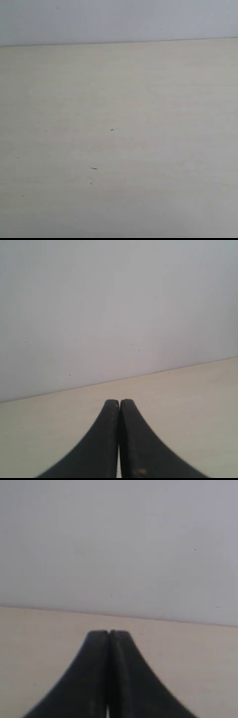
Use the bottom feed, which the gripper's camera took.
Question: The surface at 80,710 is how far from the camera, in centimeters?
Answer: Looks like 7.5 cm.

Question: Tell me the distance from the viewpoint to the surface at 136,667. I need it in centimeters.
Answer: 9.4 cm or so.

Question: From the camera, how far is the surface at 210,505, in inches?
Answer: I'd say 27.3 in.

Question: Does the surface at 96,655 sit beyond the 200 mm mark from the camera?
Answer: no

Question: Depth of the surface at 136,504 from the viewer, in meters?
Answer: About 0.657 m.

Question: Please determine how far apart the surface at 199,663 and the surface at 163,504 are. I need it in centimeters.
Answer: Roughly 29.2 cm.

